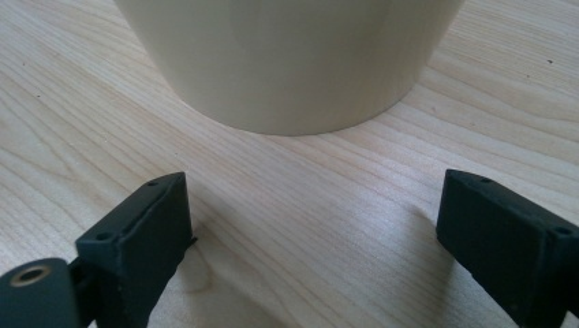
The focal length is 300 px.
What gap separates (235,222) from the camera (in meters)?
0.102

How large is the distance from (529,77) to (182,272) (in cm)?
16.8

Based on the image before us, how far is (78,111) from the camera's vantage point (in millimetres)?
125

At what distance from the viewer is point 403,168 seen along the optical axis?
4.44 inches

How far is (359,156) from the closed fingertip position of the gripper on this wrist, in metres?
0.021

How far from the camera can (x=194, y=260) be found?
96mm

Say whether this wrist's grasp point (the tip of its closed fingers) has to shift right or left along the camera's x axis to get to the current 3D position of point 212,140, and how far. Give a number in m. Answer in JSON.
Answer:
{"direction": "left", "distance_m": 0.039}

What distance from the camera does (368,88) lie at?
102mm

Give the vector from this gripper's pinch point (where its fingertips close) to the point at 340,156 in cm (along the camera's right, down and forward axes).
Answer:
(1.1, -0.9, 0.3)

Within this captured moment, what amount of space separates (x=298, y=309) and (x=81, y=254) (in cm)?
6.1

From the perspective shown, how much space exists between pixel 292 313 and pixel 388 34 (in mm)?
86

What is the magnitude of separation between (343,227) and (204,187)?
5.2 cm

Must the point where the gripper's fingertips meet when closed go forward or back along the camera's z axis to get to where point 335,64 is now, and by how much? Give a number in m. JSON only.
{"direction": "back", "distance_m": 0.026}

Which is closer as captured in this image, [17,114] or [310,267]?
[310,267]

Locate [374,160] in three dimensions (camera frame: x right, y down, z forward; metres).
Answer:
(0.033, -0.001, 0.114)

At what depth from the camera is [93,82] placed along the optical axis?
0.132m

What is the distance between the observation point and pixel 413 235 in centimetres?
10.1

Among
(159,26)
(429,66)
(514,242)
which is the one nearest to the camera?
(514,242)

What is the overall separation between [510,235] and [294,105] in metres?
0.070

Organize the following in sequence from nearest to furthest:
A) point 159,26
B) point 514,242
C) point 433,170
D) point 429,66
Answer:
point 514,242, point 159,26, point 433,170, point 429,66

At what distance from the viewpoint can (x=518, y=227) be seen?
6.1 cm

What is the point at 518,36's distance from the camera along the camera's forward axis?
14.9cm

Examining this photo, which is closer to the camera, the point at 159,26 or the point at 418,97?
the point at 159,26

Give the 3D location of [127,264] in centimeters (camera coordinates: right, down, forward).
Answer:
(-3.0, 1.9, 5.5)

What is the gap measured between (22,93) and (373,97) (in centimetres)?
14.9

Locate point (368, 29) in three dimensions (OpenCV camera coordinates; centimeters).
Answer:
(2.1, -3.5, 7.8)
